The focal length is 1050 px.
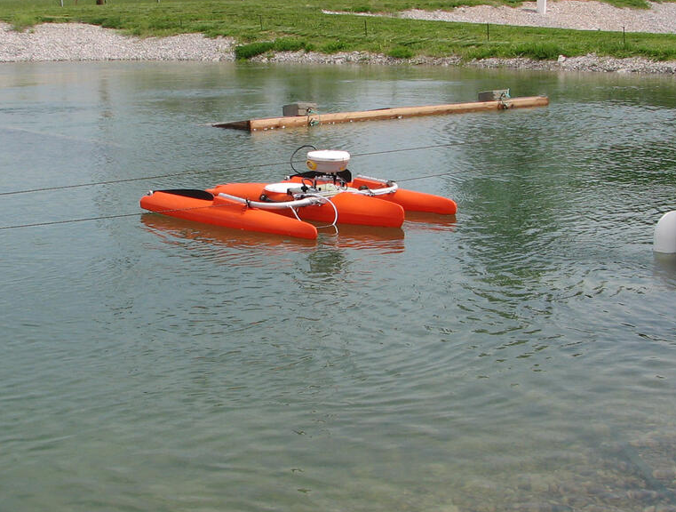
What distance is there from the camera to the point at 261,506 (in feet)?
16.5

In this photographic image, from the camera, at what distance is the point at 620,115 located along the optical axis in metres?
18.3

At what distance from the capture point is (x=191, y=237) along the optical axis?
10142mm

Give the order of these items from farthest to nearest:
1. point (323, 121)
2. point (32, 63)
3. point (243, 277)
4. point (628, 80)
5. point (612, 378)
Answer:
point (32, 63)
point (628, 80)
point (323, 121)
point (243, 277)
point (612, 378)

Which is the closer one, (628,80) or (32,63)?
(628,80)

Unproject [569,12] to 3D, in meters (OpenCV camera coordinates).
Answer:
(8.61, -9.04, 39.39)

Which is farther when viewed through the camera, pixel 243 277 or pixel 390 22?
pixel 390 22

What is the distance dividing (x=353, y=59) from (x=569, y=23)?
34.2 ft

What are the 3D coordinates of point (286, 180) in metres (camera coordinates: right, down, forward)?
(-0.60, -0.88, 12.22)

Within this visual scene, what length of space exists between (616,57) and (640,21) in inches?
440

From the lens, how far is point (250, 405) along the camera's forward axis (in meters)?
6.20

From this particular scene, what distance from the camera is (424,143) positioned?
15560mm

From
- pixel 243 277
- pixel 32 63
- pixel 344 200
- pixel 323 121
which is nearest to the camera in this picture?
pixel 243 277

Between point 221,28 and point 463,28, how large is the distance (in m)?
8.09

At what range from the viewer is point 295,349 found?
7.13 meters

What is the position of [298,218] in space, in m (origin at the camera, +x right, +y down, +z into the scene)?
(-0.39, -0.38, 10.44)

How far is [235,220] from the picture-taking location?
10.3 meters

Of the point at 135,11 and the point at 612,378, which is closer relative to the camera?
the point at 612,378

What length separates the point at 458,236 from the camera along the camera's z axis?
402 inches

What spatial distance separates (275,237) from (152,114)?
9859 mm

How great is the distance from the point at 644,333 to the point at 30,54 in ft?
97.4

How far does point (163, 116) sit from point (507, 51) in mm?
13338

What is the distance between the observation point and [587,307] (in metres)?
7.99
